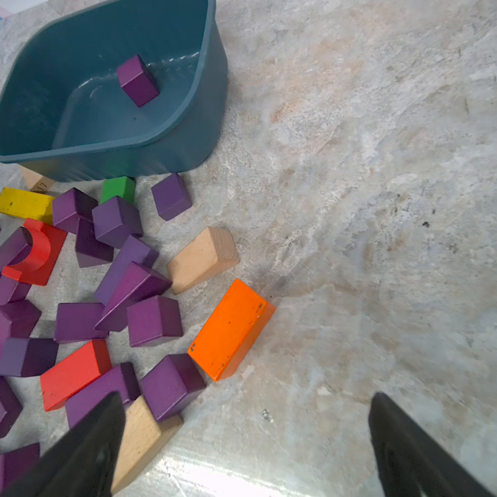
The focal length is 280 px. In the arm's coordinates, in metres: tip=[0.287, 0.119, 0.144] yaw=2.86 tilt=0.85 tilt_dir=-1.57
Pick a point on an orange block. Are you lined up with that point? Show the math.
Orange block: pixel (229, 329)
Going straight down, the gripper lands at: (306, 379)
Error right in the image ≈ -0.050 m
Error up in the image ≈ 0.032 m
Image right, in the arm's axes = (cos(yaw), sin(yaw)) = (cos(2.86), sin(2.86)) = (-0.961, 0.278)
Image up, in the arm's axes = (-sin(yaw), cos(yaw)) = (-0.278, -0.961)
Move = error right × image right + error up × image up = -0.050 × (-0.961, 0.278) + 0.032 × (-0.278, -0.961) = (0.039, -0.045) m
New position = tip + move = (0.287, 0.119) + (0.039, -0.045) = (0.326, 0.074) m
Distance to move = √(0.039² + (-0.045)²) = 0.060 m
Lined up (within 0.02 m)? 0.060 ≥ 0.02, so no
